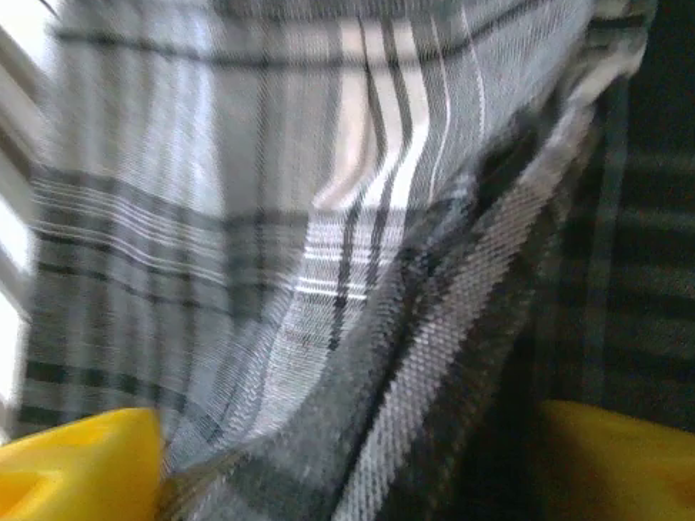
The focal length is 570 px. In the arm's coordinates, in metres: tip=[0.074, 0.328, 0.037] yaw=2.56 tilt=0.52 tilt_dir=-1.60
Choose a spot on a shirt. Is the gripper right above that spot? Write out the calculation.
Shirt: at (303, 164)
Spot straight below the gripper: (366, 404)
Error right in the image ≈ -0.011 m
Error up in the image ≈ 0.046 m
Image right, in the arm's axes = (cos(yaw), sin(yaw)) = (cos(2.56), sin(2.56)) = (-0.836, 0.549)
Image up, in the arm's axes = (-sin(yaw), cos(yaw)) = (-0.549, -0.836)
Move = error right × image right + error up × image up = -0.011 × (-0.836, 0.549) + 0.046 × (-0.549, -0.836) = (-0.016, -0.044) m
New position = tip + move = (0.074, 0.328) + (-0.016, -0.044) = (0.058, 0.284) m
Length of the move = √((-0.016)² + (-0.044)²) = 0.047 m
Lined up (within 0.02 m)? 0.047 ≥ 0.02, so no
